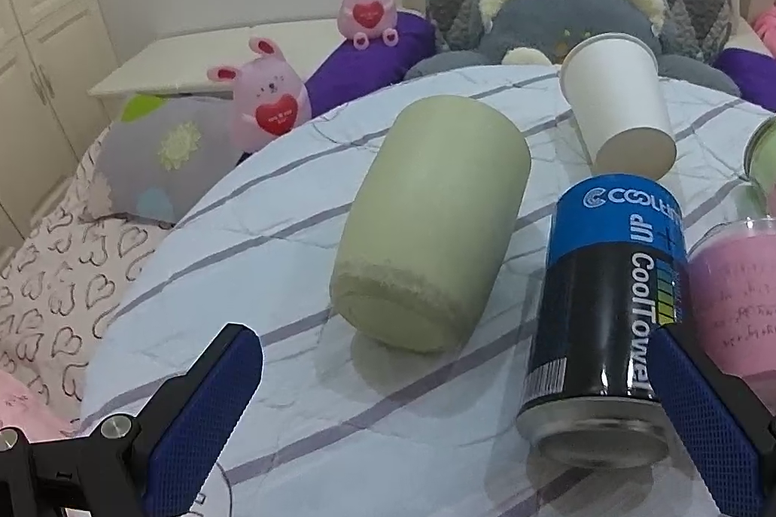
1. distance from the green cup seen at column 433, row 212 to the white paper cup seen at column 610, row 73?
~16.1 centimetres.
2. Do you think the white paper cup seen at column 610, row 73 or the green cup seen at column 433, row 212 is closer to the camera?
The green cup.
3. Can the hand, opened 13 centimetres, get around the green cup seen at column 433, row 212? Write 1 for yes and 0 for no.
1
4. I need the length of the green cup seen at column 433, row 212.
~11.8 centimetres.
5. Please tell me the depth of the pink cup seen at column 752, row 274 as seen from the camera.
~15.1 centimetres.
